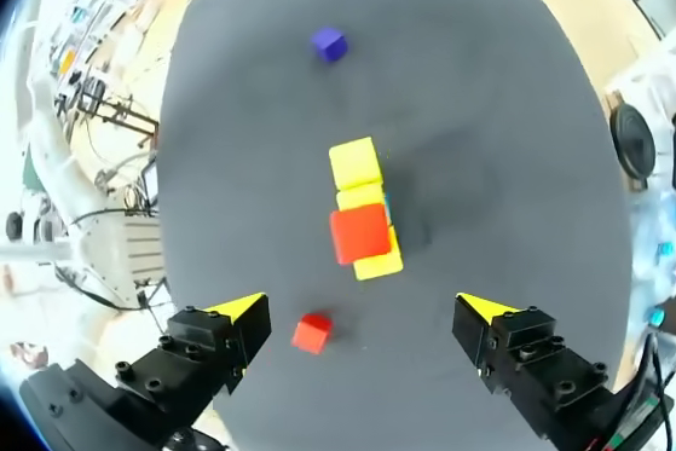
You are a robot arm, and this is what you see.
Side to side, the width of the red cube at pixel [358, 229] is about 32mm.
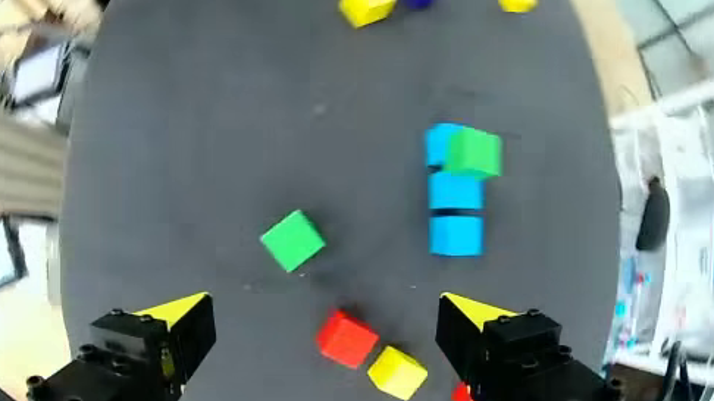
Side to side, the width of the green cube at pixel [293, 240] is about 31mm.
